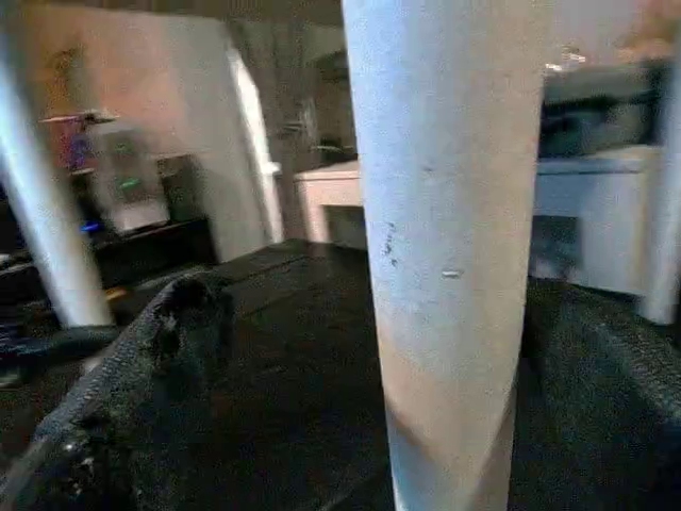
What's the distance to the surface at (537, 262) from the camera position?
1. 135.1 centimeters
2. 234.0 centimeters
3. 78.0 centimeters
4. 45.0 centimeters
3
